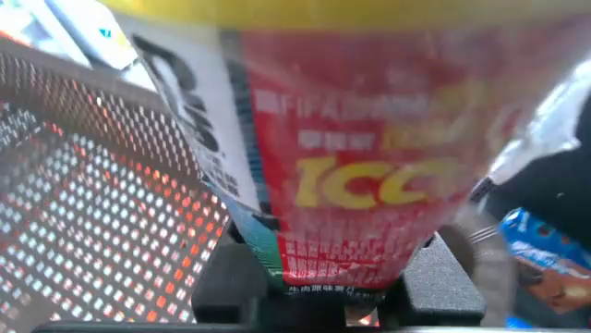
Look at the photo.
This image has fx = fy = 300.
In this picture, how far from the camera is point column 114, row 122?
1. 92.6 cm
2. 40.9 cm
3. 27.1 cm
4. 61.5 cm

3.

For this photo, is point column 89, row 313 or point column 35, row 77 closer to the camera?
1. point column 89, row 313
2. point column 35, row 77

1.

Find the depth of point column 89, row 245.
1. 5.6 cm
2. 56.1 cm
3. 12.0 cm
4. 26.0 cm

4.

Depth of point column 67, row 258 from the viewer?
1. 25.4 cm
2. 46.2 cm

1.

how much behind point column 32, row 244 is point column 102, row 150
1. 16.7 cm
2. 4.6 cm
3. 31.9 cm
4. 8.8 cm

2.

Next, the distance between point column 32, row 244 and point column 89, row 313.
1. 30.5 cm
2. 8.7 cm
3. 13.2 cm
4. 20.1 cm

2.

